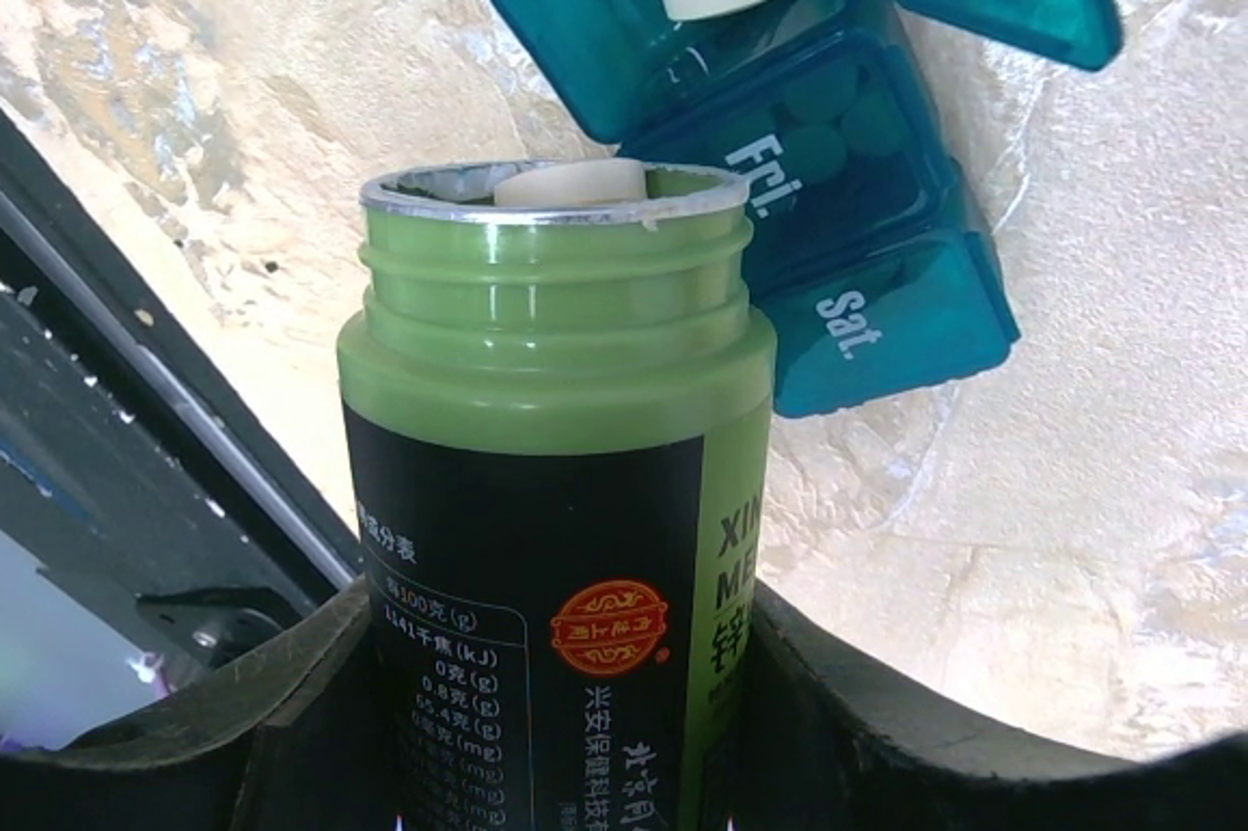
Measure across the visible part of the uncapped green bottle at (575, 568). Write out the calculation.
Physical size ~ 4.6 cm
Opposite edges: (368, 568), (754, 568)
Size in the image = 754 - 368 = 386 px
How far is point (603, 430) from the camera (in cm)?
8.0
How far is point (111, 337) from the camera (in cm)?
23.1
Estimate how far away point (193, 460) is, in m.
0.258
